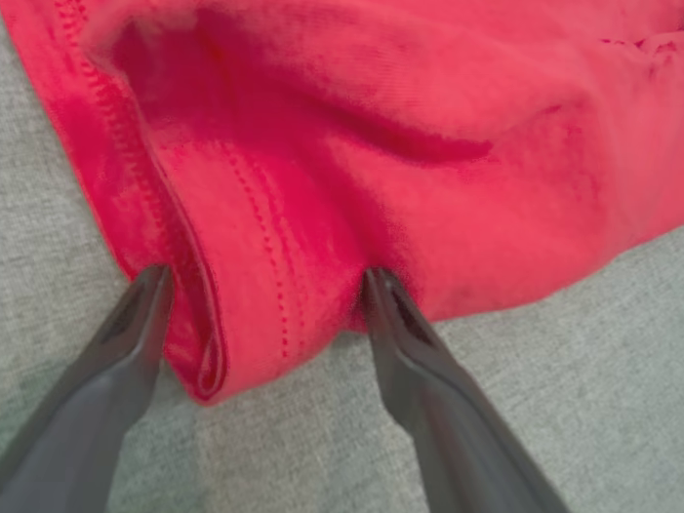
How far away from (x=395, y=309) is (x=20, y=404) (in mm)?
70

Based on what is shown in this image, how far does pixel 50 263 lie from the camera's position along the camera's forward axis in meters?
0.079

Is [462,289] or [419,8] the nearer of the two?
[462,289]

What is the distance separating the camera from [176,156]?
9.4 centimetres

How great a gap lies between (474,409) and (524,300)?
2.48 inches

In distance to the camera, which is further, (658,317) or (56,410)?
(658,317)

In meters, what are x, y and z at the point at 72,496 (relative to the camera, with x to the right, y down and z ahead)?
(-0.035, 0.032, 0.057)

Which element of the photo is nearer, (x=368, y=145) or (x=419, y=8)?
(x=368, y=145)

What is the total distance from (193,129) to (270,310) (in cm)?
4.2

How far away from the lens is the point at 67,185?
85mm

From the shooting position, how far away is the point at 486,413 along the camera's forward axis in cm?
7.5

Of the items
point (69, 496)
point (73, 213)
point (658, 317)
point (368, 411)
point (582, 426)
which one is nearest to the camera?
point (69, 496)

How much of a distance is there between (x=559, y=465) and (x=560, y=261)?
55 millimetres

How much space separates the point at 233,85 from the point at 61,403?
71mm

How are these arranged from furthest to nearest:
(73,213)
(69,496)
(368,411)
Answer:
(368,411) → (73,213) → (69,496)

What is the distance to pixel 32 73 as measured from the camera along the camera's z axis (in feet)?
0.277

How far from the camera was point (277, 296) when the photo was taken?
3.71 inches

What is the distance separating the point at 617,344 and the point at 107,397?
0.151 metres

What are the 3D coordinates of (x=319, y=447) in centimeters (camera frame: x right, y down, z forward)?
(-0.5, 4.0, 10.0)

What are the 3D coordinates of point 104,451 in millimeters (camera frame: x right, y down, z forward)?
(-35, 29, 65)

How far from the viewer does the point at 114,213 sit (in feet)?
0.288

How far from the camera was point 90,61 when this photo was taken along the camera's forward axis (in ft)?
0.291

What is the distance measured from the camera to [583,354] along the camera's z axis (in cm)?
15.1
